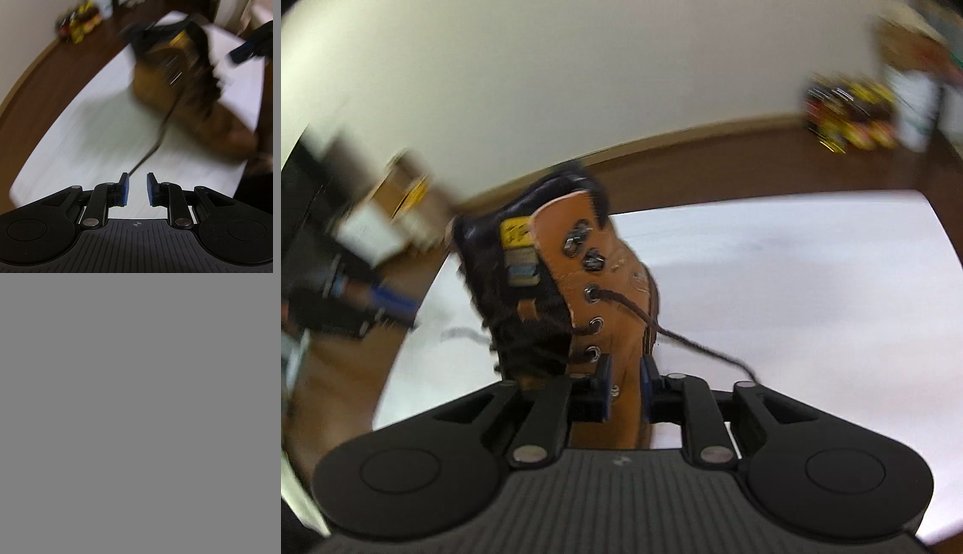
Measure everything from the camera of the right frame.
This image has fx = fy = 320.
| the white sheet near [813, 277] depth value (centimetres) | 24.8 |
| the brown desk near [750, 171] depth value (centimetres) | 131.6 |
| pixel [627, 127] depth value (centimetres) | 161.4 |
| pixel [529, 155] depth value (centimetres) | 176.9 |
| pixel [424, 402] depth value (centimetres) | 31.5 |
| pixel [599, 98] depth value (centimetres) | 144.7 |
